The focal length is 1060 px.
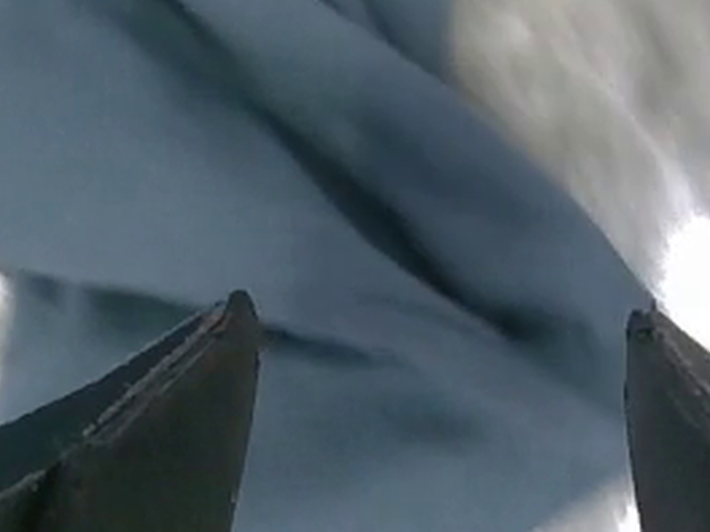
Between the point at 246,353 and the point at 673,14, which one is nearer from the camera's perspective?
the point at 246,353

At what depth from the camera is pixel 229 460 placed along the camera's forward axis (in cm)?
14.0

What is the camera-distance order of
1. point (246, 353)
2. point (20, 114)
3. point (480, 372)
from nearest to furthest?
point (246, 353), point (20, 114), point (480, 372)

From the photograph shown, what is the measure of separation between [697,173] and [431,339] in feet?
0.232

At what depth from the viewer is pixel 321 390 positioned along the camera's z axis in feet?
0.777

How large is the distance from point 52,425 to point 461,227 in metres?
0.133

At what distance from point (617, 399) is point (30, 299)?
0.127 m

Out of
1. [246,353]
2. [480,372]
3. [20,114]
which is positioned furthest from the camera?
[480,372]

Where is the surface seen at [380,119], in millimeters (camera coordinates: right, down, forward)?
(6, -31, 220)

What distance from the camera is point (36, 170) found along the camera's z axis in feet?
0.688

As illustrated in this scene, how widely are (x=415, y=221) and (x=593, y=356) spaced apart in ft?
0.156

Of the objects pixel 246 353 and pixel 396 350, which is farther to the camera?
pixel 396 350

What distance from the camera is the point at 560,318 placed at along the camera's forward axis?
221 mm

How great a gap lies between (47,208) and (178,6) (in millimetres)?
49

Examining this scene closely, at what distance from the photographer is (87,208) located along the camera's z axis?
212 millimetres

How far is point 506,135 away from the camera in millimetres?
232

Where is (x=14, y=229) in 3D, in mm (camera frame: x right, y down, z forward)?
(-65, -7, 212)

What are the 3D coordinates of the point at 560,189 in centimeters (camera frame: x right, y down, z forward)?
(4.4, -1.6, 22.3)

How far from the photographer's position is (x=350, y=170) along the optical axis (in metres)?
0.224

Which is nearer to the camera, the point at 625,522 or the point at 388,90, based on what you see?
the point at 388,90

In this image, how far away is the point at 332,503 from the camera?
0.810 ft

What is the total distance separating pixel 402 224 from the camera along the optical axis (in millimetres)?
225

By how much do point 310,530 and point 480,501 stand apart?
40 mm
